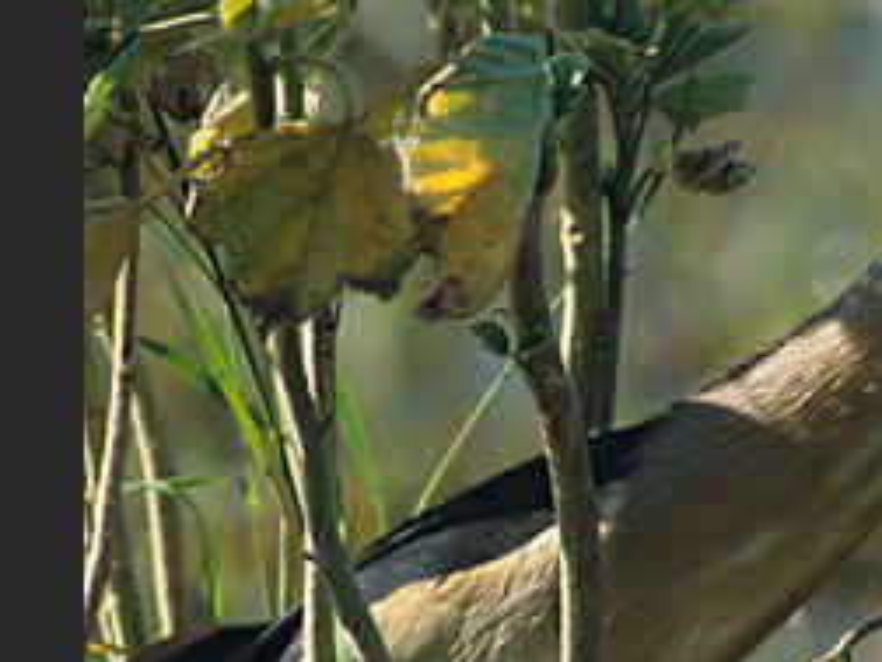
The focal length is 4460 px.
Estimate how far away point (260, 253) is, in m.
1.004
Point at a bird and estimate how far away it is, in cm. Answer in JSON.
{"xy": [670, 513], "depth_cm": 124.2}
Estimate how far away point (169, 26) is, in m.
1.067
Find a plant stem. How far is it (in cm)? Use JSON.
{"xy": [355, 618], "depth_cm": 107.9}
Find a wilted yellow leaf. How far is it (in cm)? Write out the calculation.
Pixel: (477, 166)
Opposite edges: (453, 316), (498, 36)
Size in pixels = √((498 - 453)² + (316 - 36)²) = 284 px
Real size ≈ 6.3 cm
Distance = focal length × real size / size in pixels = 4460 × 6.3 / 284 = 98.9 cm
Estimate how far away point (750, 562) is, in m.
1.246
